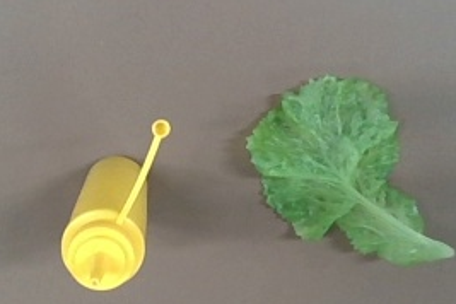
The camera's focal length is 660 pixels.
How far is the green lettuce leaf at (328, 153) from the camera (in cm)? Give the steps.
True span: about 14.0 cm
Edge pixels: (300, 87), (372, 255)
Apparent span = sqrt((372 - 300)^2 + (255 - 87)^2) = 183 px
Distance = focal length * true span / apparent span = 660 * 14.0 / 183 = 50.5 cm
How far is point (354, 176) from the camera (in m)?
0.49
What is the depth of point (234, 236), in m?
0.52
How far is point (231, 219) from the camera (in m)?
0.52
